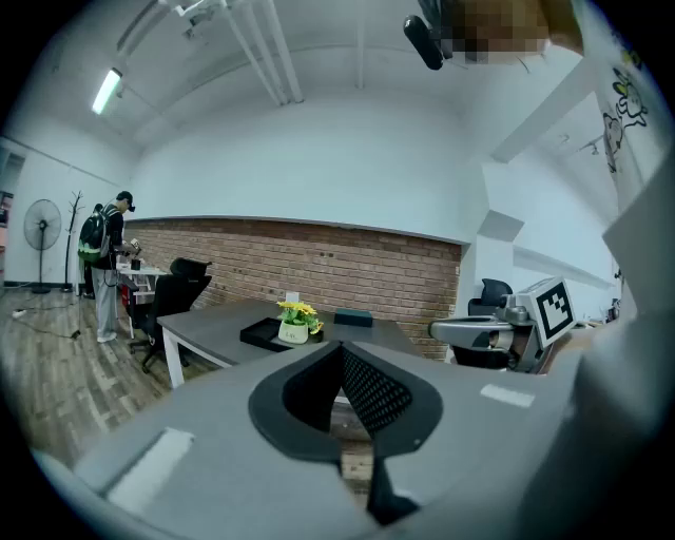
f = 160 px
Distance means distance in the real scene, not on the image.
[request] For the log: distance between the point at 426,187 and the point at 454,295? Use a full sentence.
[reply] The Euclidean distance from the point at 426,187 to the point at 454,295 measures 881 millimetres.
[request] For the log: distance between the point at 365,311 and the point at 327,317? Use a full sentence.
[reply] The Euclidean distance from the point at 365,311 to the point at 327,317 measures 261 millimetres.
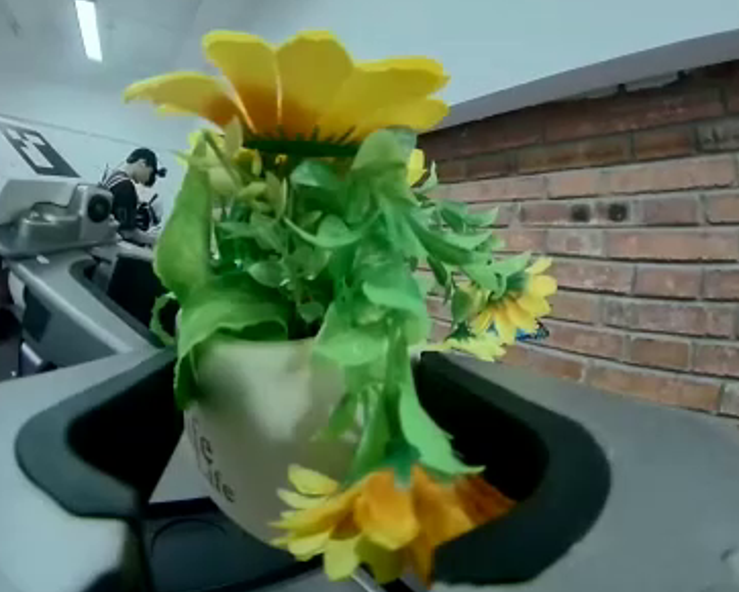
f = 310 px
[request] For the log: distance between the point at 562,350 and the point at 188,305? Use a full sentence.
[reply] The Euclidean distance from the point at 562,350 to the point at 188,305 measures 666 millimetres.
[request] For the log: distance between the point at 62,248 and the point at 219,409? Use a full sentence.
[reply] The Euclidean distance from the point at 62,248 to the point at 219,409 measures 148 millimetres.
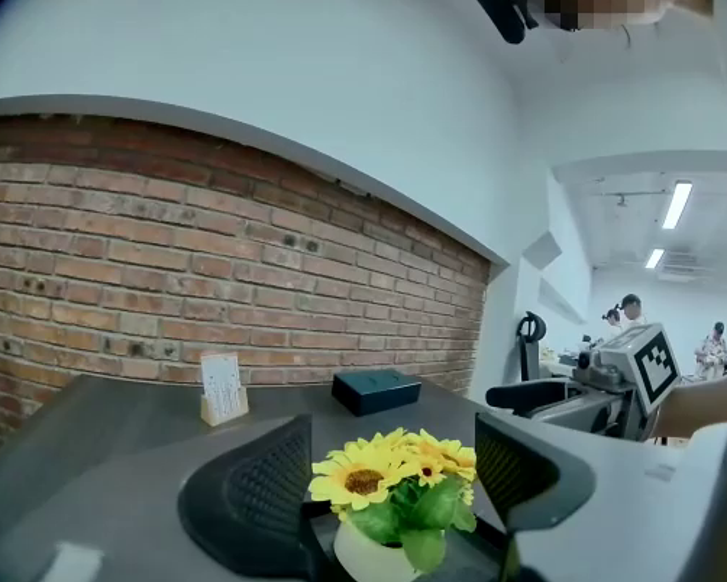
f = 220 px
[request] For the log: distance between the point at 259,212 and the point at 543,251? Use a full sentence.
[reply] The Euclidean distance from the point at 259,212 to the point at 543,251 measures 1435 millimetres.
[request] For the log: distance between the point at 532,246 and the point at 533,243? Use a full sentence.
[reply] The Euclidean distance from the point at 532,246 to the point at 533,243 measures 23 millimetres.
